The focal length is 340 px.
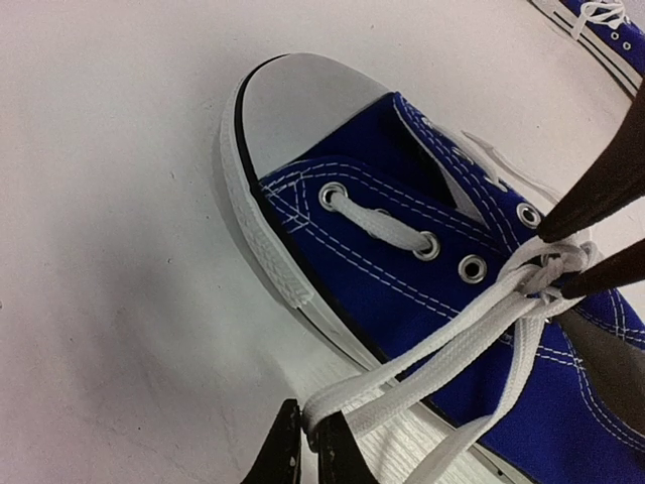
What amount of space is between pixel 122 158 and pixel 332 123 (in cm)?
10.7

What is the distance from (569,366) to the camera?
3.66 inches

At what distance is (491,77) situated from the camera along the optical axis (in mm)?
208

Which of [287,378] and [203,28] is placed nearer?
[287,378]

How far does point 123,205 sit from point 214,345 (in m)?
0.077

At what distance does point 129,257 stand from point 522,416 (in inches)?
6.50

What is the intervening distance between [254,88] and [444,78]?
0.139m

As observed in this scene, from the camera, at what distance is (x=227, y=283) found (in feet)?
0.439

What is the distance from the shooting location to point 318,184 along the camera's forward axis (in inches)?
4.40

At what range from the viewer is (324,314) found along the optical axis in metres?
0.112

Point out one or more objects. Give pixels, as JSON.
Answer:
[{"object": "white lace", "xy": [443, 348]}]

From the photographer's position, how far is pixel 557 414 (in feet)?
0.294

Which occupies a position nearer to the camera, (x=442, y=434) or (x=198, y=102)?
(x=442, y=434)

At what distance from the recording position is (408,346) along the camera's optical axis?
0.340 feet

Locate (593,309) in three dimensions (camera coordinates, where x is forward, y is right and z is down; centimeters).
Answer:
(8.7, 9.4, 2.5)

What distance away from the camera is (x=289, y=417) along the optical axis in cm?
7.9

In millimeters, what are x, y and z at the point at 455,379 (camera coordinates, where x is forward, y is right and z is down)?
(98, 46, 47)

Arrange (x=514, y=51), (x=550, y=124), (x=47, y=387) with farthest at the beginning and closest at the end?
1. (x=514, y=51)
2. (x=550, y=124)
3. (x=47, y=387)
